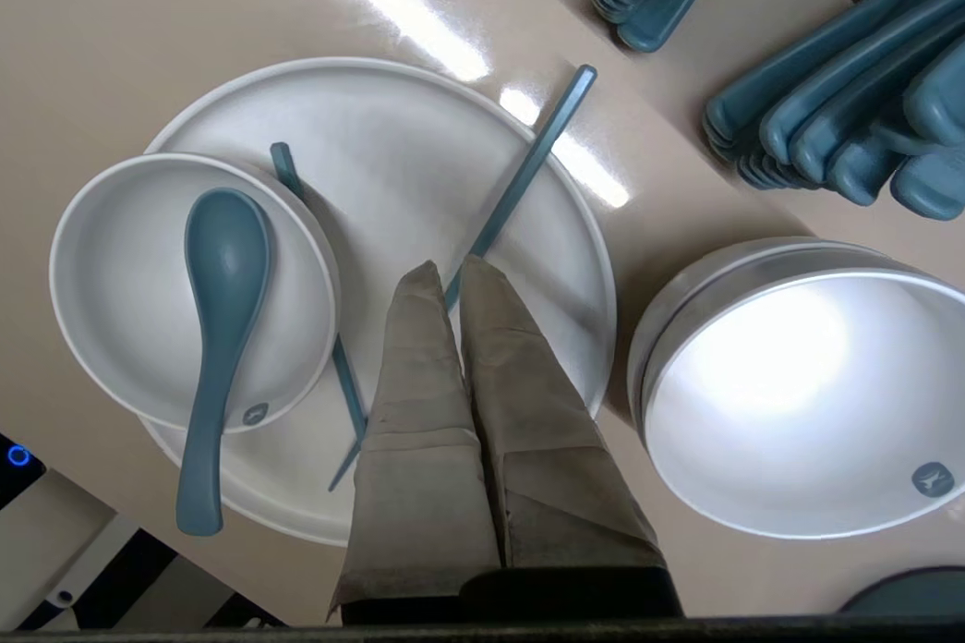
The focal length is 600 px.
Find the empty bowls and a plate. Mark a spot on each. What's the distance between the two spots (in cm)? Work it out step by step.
Empty bowls: pixel (785, 394), depth: about 24.5 cm
Plate: pixel (407, 135), depth: about 26.1 cm
Offset across the image: about 19.2 cm
Depth offset = 26.1 - 24.5 = 1.6 cm
Total distance = sqrt(offset across the image^2 + depth offset^2) = sqrt(19.2^2 + 1.6^2) = 19.3 cm
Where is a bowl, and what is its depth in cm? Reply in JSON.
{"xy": [112, 284], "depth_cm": 26.0}
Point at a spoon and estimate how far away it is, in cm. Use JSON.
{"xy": [223, 284], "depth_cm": 26.3}
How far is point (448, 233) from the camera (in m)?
0.27
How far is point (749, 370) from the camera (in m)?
0.24
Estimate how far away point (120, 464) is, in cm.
34.4
